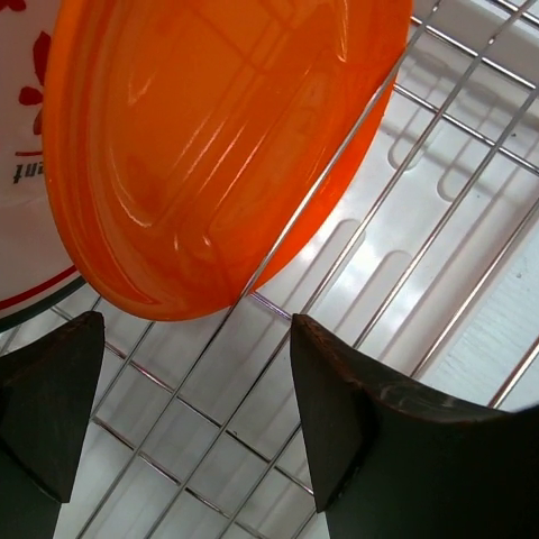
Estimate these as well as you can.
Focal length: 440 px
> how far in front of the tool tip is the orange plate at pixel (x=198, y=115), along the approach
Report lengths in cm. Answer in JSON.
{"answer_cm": 4.5}
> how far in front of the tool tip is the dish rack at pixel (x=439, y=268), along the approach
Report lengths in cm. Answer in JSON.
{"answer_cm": 6.2}
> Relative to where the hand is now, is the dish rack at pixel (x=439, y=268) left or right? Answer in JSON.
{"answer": "right"}
